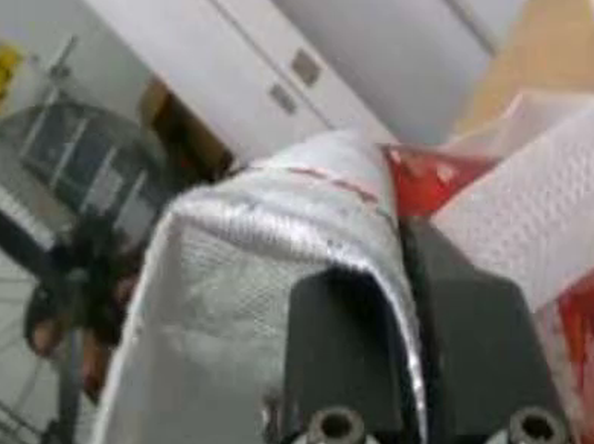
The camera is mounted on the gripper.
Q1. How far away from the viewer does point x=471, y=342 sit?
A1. Approximately 0.3 feet.

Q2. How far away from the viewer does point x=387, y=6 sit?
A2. Approximately 4.3 feet.

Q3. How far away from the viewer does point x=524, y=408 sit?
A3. Approximately 0.3 feet.

